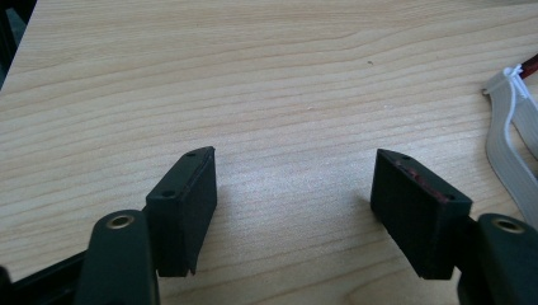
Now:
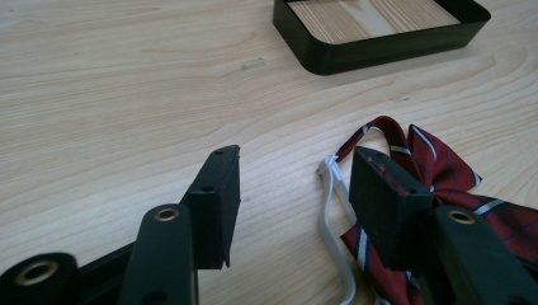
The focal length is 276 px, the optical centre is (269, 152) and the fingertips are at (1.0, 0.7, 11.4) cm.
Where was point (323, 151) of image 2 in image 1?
[489, 71]
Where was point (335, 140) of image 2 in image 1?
[505, 62]
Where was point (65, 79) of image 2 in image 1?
out of view
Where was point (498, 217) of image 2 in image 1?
out of view
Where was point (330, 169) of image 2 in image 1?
[511, 83]
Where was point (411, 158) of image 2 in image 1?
out of view
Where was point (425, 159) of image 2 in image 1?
out of view
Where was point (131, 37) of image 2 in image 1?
out of view
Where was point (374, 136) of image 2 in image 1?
out of view
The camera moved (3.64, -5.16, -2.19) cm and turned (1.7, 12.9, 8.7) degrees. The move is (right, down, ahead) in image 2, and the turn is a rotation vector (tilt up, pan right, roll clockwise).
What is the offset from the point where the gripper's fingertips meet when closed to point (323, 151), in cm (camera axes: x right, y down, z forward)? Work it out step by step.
In image 1: (489, 71)
Lens distortion: small
Corrected for the turn = (489, 71) rotated by (-1.7, -12.9, -8.7) degrees = (389, 66)
Shift in y = 66 - 151 = -85 px
Pixels from centre = 66 - 152 = -86 px
Depth = (focal length * move down - pixels from centre * move ahead) / shift = (276 * (-5.16) - (-86) * (-2.19)) / (-85) = (-1424.16 - 188.34) / (-85) = -1612.5 / (-85) = 19.0 cm
Right of the camera = (x - centre x) * depth / focal length = (323 - 269) * 19.0 / 276 = 3.7 cm
Down from the camera = (y - centre y) * depth / focal length = (151 - 152) * 19.0 / 276 = -0.1 cm
Offset = (right, down, depth) - fingertips = (3.7, -0.1, 19.0) - (1.0, 0.7, 11.4) = (2.7, -0.8, 7.6) cm
Between the fingers? no
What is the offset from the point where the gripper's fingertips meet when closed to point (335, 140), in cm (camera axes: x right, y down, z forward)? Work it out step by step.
In image 1: (505, 62)
Lens distortion: small
Corrected for the turn = (505, 62) rotated by (-1.7, -12.9, -8.7) degrees = (400, 57)
Shift in y = 57 - 140 = -83 px
Pixels from centre = 57 - 152 = -95 px
Depth = (focal length * move down - pixels from centre * move ahead) / shift = (276 * (-5.16) - (-95) * (-2.19)) / (-83) = (-1424.16 - 208.05) / (-83) = -1632.21 / (-83) = 19.7 cm
Right of the camera = (x - centre x) * depth / focal length = (335 - 269) * 19.7 / 276 = 4.7 cm
Down from the camera = (y - centre y) * depth / focal length = (140 - 152) * 19.7 / 276 = -0.9 cm
Offset = (right, down, depth) - fingertips = (4.7, -0.9, 19.7) - (1.0, 0.7, 11.4) = (3.7, -1.6, 8.3) cm
Between the fingers? no
